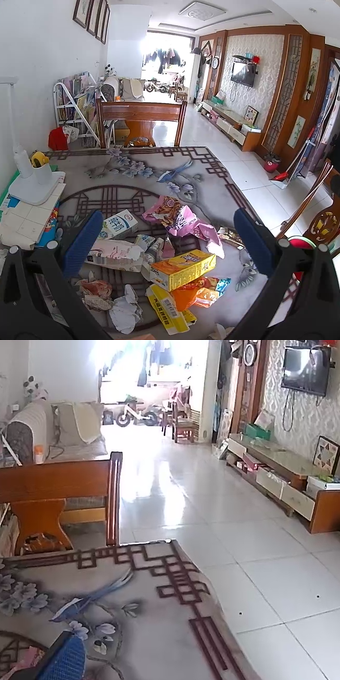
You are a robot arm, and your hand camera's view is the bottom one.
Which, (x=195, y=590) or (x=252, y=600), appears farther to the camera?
(x=252, y=600)

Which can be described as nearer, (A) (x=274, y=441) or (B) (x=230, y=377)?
(A) (x=274, y=441)

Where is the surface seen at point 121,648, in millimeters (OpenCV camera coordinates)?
(-83, 218, 502)

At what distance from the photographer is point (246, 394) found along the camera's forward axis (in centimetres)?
412.8

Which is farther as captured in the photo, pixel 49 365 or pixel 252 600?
pixel 49 365

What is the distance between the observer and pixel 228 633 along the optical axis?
0.54 meters

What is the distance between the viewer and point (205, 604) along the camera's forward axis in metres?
0.61

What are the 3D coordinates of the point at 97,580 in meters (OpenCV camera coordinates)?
(-0.150, 0.140, 0.668)

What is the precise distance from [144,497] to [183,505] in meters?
0.39

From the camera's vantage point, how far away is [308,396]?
9.902 ft

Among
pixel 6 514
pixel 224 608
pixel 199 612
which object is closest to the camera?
pixel 199 612

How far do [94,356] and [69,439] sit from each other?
41.28 inches

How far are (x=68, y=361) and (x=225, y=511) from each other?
239.5 cm

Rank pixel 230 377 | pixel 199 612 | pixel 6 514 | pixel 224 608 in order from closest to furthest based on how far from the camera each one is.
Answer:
pixel 199 612 → pixel 6 514 → pixel 224 608 → pixel 230 377

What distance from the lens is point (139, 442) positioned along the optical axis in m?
5.06

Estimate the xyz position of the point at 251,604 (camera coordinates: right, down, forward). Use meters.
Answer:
(0.438, 0.517, 1.741)

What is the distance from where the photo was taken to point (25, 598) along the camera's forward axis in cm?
60.7

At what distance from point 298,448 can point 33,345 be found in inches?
120.04

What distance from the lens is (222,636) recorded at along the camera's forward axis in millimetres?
530

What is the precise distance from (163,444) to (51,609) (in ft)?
14.97

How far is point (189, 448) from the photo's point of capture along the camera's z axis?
4.88 m

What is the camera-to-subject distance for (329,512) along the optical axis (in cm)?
250.2

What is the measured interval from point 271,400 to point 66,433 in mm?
2305
